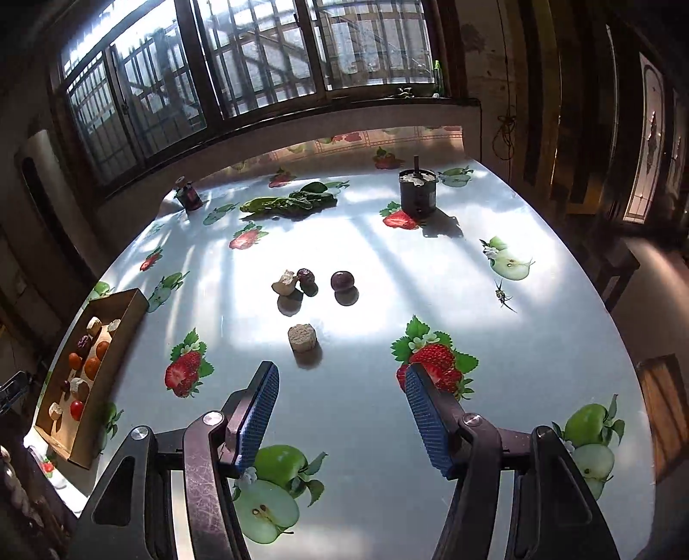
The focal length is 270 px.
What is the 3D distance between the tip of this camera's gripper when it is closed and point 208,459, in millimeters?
83

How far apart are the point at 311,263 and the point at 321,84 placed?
1.206 metres

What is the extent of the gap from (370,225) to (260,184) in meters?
0.393

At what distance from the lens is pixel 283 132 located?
1.075 meters

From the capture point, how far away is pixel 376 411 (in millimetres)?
199

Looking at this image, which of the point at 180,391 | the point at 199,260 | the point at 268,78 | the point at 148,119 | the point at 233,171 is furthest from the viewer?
the point at 148,119

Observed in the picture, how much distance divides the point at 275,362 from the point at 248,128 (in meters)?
1.278

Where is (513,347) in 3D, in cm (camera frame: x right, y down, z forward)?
(16.3, 4.7, 20.7)

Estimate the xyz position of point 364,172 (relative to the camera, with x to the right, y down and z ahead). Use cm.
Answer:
(5.4, -27.8, 54.4)

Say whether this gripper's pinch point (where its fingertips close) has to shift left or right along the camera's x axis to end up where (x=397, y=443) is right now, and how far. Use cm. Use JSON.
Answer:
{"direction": "right", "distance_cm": 4.2}

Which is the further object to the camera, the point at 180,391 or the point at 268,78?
the point at 268,78

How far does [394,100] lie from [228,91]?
0.883m

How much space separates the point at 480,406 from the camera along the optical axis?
180mm

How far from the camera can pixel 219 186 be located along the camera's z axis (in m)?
0.668

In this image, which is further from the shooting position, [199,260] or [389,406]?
[199,260]

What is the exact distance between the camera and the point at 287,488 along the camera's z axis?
0.163 meters

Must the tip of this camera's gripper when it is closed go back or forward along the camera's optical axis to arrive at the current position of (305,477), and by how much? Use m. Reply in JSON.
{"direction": "forward", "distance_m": 0.039}

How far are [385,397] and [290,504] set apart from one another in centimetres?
11.8

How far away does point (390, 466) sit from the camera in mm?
165

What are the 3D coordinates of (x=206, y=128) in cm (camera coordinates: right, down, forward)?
(-77.2, -97.3, 114.4)

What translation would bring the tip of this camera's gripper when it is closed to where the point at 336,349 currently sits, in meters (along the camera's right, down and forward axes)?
(-0.005, 0.013, 0.119)

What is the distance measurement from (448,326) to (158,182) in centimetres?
171.7

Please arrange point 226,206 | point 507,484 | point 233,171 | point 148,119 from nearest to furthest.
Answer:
point 507,484 → point 226,206 → point 233,171 → point 148,119

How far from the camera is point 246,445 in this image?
7.0 centimetres

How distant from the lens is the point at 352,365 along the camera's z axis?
233mm

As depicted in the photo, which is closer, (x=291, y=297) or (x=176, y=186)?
(x=291, y=297)

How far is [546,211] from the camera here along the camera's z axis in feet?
3.046
